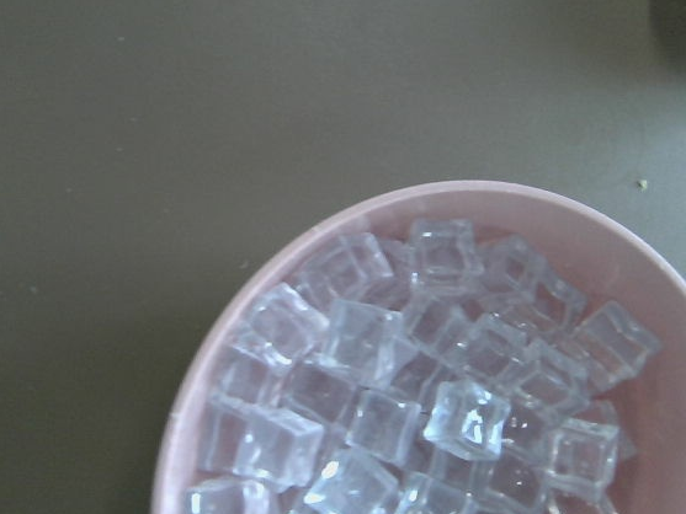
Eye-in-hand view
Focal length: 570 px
Prompt: I'm about to grab the ice @ <468, 416>. How wide is it? Roughly is fine.
Response: 1 inch

Prompt: Find the distance between the ice @ <468, 416> and the camera. Roughly is fine.
Response: 9 inches

